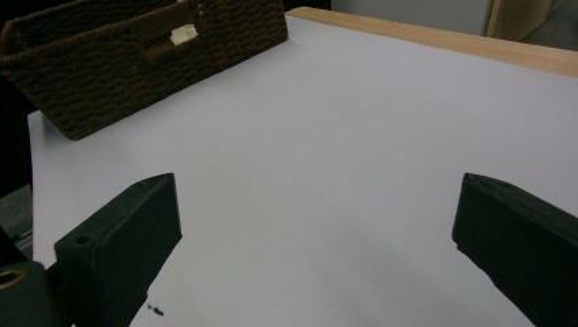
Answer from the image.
whats closer to the camera the basket near (137, 61) or pixel (81, 240)

pixel (81, 240)

Pixel (413, 300) — depth, in centimetres? Number only.

17.5

When you look at this picture and think about how far things are from the camera, which would you say is nearer, pixel (108, 252) or pixel (128, 41)?

pixel (108, 252)

does pixel (29, 279) sit further than 3 cm away from the lens

Yes.

Can you tell how far pixel (284, 214) is from the camera, in centimetres? Number only.

24.1

Quick one: depth of pixel (237, 150), in centimetres? Number only.

31.5

